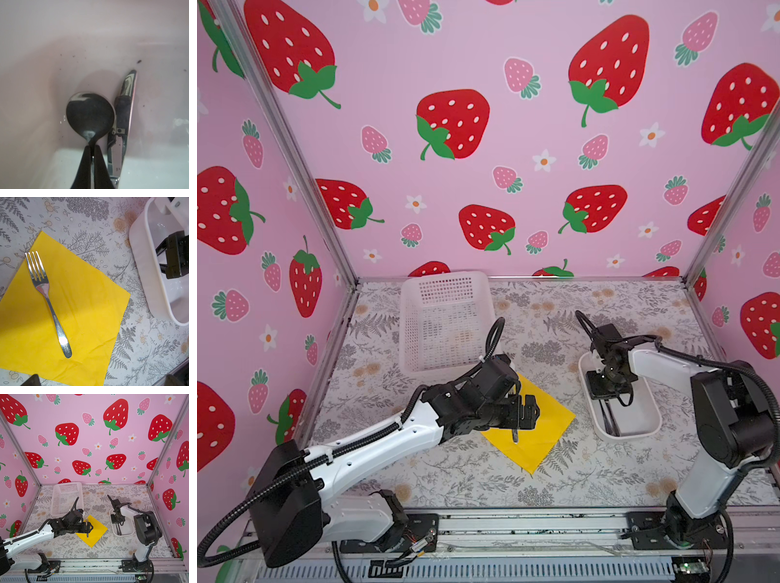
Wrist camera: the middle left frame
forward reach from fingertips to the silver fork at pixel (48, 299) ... 128 mm
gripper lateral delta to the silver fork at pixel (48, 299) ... left 85 mm
